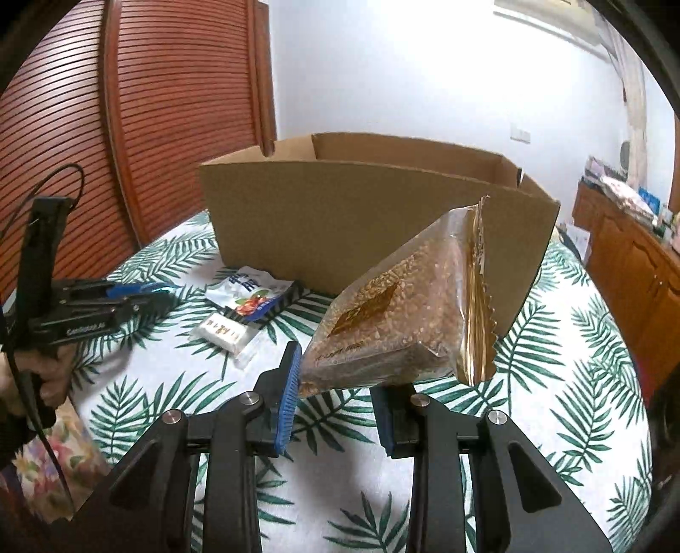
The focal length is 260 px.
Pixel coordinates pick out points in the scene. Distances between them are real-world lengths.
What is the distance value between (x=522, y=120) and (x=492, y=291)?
2.004m

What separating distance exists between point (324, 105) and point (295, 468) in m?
2.197

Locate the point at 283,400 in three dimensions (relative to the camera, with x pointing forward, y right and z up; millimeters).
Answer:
(79, -16, -39)

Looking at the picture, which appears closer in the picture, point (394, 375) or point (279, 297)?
point (394, 375)

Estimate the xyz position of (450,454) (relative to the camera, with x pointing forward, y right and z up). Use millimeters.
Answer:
(51, 30, -44)

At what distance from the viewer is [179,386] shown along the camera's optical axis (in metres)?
0.162

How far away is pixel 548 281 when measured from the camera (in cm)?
24.5

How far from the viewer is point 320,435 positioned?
13.8cm

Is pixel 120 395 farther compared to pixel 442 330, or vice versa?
pixel 120 395

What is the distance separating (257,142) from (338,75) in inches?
43.45

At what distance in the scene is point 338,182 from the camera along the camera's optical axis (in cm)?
17.0

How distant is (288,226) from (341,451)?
0.565 ft

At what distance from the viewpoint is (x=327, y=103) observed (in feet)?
5.600

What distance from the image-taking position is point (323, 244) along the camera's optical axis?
0.208m

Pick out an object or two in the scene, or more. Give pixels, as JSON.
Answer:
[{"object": "grain snack pack", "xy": [395, 315]}]

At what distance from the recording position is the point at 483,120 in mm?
1369

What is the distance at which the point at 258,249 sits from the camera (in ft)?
0.810

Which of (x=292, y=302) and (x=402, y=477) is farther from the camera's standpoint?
(x=292, y=302)
